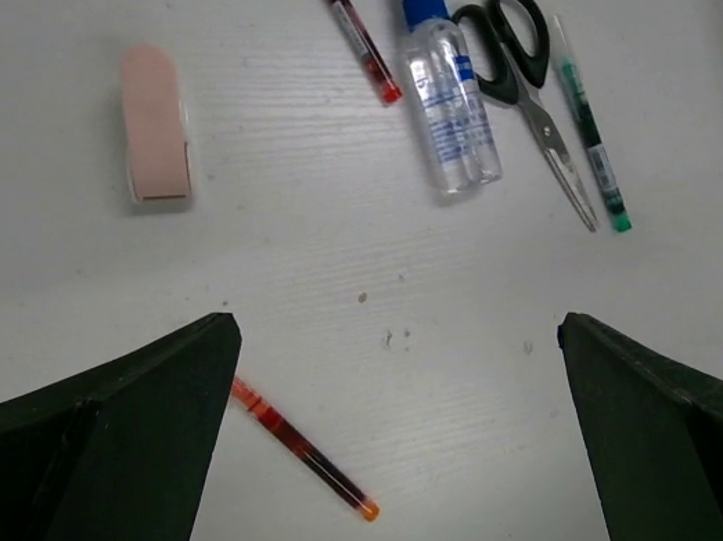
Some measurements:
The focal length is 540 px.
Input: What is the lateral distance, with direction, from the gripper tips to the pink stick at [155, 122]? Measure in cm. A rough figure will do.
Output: Left 11 cm
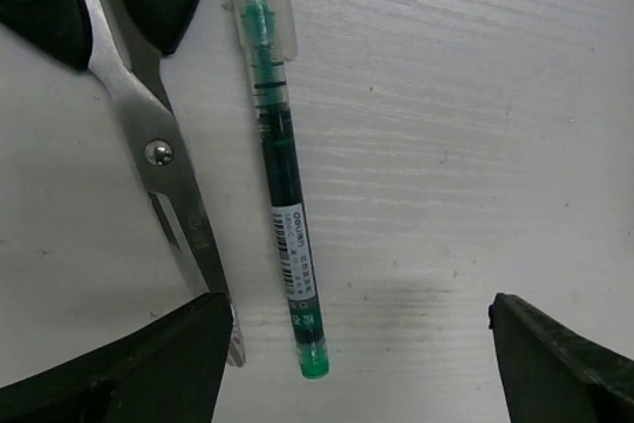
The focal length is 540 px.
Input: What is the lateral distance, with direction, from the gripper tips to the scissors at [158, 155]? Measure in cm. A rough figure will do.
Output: Left 5 cm
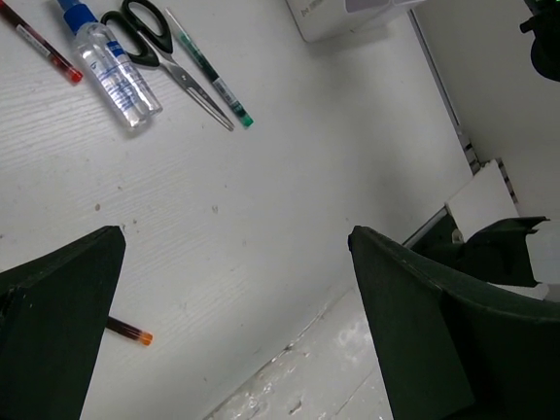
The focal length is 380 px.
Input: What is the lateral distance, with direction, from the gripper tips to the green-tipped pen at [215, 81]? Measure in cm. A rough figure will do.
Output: Left 3 cm
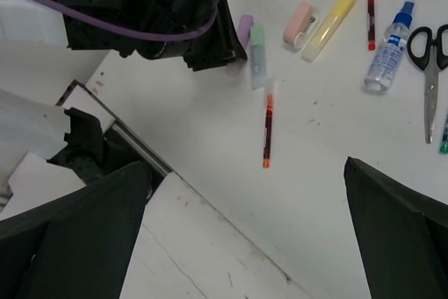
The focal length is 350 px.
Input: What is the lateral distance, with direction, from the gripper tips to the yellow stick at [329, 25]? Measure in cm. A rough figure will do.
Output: Right 11 cm
